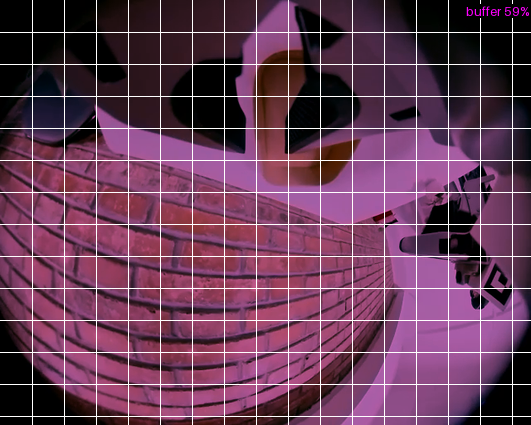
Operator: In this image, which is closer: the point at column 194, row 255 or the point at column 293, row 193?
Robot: the point at column 194, row 255
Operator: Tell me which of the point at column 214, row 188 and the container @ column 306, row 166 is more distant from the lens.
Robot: the point at column 214, row 188
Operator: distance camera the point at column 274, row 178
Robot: 19.4 cm
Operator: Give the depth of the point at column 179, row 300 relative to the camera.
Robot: 14.9 cm
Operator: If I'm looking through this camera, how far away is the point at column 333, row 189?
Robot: 28.5 cm
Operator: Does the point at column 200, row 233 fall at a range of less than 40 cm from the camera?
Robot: yes
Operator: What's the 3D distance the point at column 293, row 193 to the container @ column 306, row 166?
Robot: 10.5 cm
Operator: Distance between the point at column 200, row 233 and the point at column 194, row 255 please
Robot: 3.8 cm
